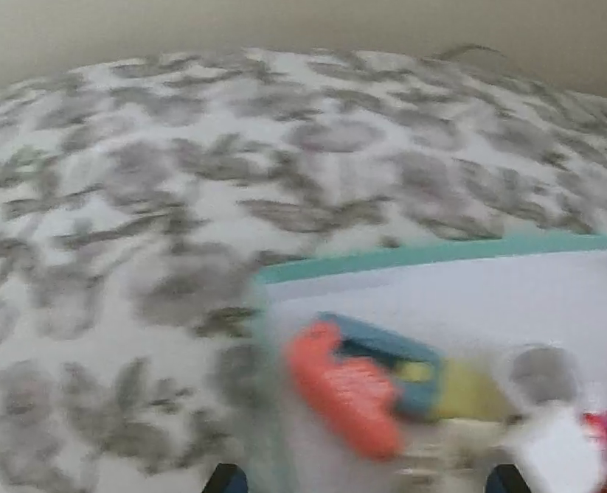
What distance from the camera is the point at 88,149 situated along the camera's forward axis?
35.7cm

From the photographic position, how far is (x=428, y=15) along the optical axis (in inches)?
17.32

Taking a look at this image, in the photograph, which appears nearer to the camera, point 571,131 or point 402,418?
point 402,418

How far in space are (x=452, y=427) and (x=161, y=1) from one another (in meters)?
0.49

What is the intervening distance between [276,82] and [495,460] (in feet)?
1.20

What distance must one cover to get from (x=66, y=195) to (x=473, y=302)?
302mm

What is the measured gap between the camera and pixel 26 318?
0.25 m

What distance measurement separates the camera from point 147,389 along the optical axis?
0.22m

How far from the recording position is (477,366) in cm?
22.4

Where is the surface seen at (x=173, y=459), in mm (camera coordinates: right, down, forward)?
(-67, 101, 199)

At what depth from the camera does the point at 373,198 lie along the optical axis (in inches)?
11.97

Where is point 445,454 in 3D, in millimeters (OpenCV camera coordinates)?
(55, 79, 156)

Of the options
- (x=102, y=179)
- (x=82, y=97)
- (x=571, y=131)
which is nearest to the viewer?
(x=102, y=179)

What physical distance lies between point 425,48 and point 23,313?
0.46 meters

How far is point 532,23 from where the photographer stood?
0.42m

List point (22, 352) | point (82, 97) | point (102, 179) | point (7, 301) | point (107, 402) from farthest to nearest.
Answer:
point (82, 97) → point (102, 179) → point (7, 301) → point (22, 352) → point (107, 402)

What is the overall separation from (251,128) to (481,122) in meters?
0.20

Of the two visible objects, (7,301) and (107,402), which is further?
(7,301)

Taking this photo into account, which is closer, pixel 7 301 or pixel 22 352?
pixel 22 352

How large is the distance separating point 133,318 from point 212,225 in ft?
0.26

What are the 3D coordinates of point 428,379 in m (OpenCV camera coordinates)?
(0.059, 0.062, 0.202)

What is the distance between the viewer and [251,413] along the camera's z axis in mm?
215

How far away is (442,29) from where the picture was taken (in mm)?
448
